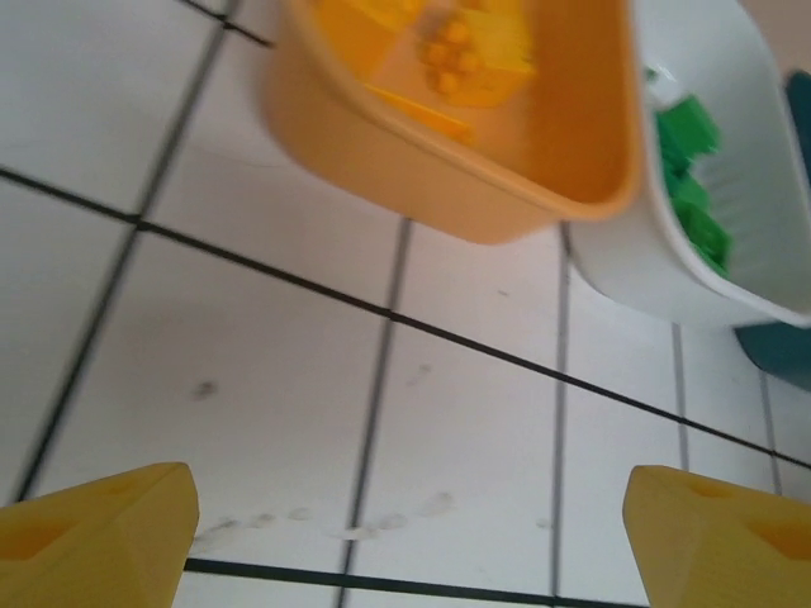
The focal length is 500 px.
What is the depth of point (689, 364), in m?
0.312
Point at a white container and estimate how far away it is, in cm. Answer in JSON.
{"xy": [638, 259], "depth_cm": 24.5}
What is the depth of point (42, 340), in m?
0.146
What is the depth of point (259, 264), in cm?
18.7
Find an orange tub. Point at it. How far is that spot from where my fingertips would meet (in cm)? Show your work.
Where the fingertips would meet: pixel (410, 489), depth ~ 9.4 cm
Orange tub: pixel (555, 155), depth ~ 25.8 cm
Ahead = object depth - fingertip depth = 25.8 - 9.4 = 16.4 cm
Right of the fingertips ~ 7.7 cm
Down from the fingertips ~ -11.3 cm
Distance = sqrt(ahead**2 + right**2 + down**2) = sqrt(16.4**2 + 7.7**2 + (-11.3)**2) = 21.4 cm
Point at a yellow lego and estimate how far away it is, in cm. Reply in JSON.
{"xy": [361, 28], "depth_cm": 20.0}
